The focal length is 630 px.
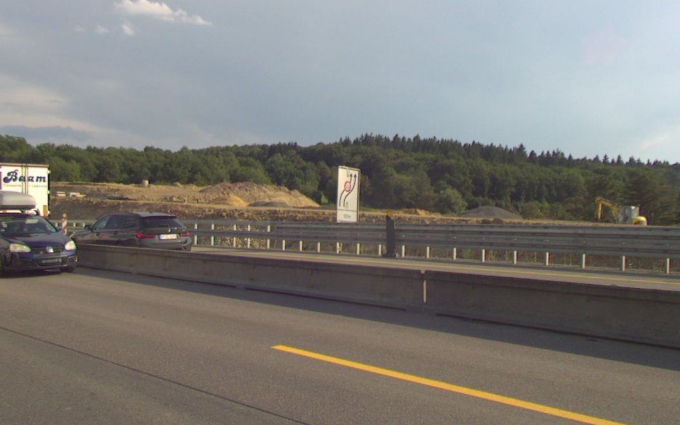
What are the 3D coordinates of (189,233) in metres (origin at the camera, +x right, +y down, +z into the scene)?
(-3.63, 0.50, 15.05)

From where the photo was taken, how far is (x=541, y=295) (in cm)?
779

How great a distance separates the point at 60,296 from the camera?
10.6 metres

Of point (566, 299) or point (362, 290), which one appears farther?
point (362, 290)

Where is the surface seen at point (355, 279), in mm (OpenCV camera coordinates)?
(229, 1005, 9878)

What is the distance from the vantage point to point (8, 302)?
1002 cm

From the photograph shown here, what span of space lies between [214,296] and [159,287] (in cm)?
198

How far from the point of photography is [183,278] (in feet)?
42.5

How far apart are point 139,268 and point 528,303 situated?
9454 mm

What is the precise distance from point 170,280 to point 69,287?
2.12 metres

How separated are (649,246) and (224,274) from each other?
1035 centimetres

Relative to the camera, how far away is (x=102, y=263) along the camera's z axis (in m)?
15.3

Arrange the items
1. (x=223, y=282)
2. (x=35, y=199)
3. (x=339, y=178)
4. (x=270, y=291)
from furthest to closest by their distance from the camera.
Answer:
(x=35, y=199)
(x=339, y=178)
(x=223, y=282)
(x=270, y=291)

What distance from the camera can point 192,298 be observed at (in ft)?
34.7

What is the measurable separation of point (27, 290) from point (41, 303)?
196 cm

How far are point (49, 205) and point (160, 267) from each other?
20.8 meters

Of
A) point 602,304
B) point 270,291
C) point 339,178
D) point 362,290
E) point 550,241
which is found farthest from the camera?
point 339,178

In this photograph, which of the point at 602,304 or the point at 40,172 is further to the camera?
the point at 40,172

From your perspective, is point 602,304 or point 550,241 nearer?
point 602,304

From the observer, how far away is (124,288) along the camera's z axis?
12088 millimetres

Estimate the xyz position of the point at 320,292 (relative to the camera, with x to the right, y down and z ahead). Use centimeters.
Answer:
(-32, 125, 1029)

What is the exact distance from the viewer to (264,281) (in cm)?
1132

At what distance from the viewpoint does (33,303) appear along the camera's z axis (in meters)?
9.90
